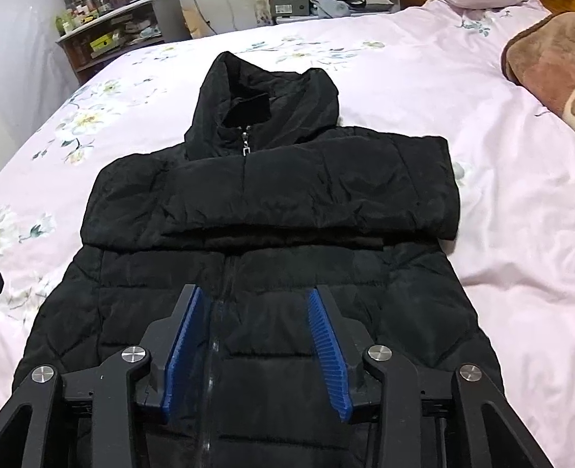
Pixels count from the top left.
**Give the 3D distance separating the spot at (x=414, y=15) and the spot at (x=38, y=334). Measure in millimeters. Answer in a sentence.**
Going straight from the spot at (x=414, y=15) to the spot at (x=38, y=334) covers 1435 mm.

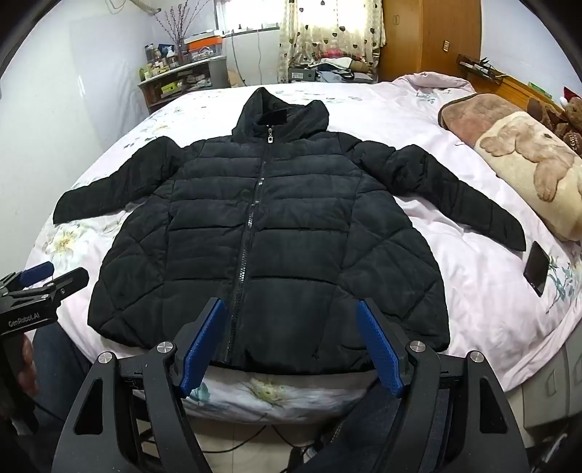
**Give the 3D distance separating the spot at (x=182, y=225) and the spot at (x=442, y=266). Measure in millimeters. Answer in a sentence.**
Going straight from the spot at (x=182, y=225) to the spot at (x=442, y=266) covers 394 mm.

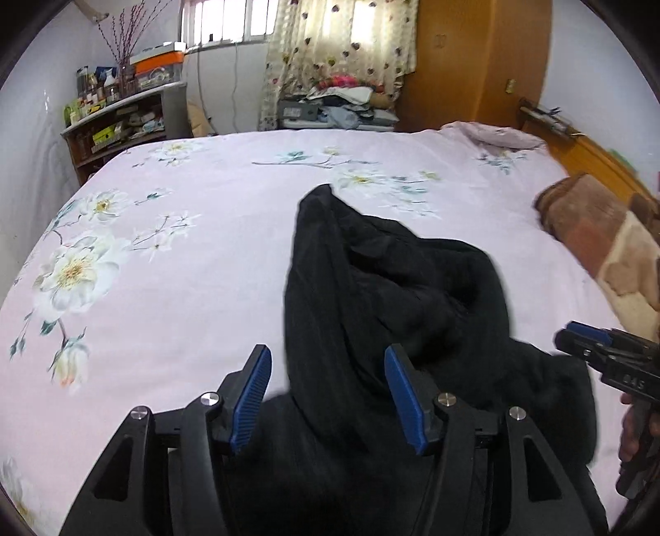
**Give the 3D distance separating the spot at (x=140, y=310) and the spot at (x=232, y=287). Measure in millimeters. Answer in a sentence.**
Going straight from the spot at (x=140, y=310) to the spot at (x=232, y=287) covers 126 mm.

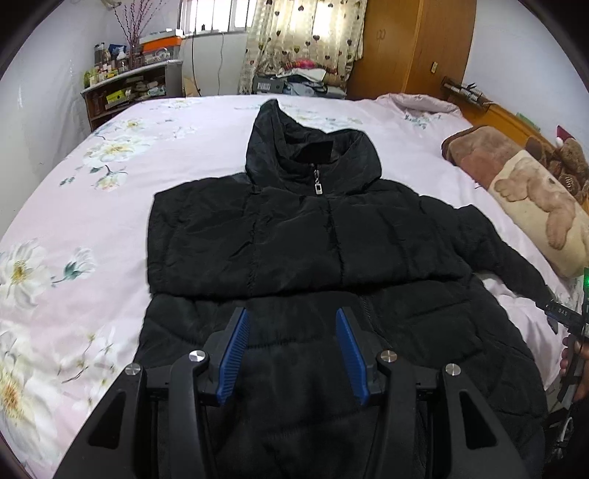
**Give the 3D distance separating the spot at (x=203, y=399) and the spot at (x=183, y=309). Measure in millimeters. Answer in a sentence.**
Going straight from the spot at (x=203, y=399) to the spot at (x=183, y=309) covers 147 mm.

